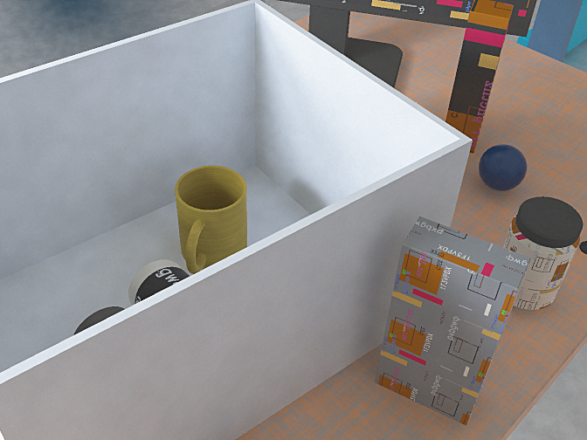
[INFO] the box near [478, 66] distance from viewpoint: 847mm.
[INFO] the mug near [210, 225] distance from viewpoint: 711mm.
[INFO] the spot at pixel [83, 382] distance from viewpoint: 442mm.
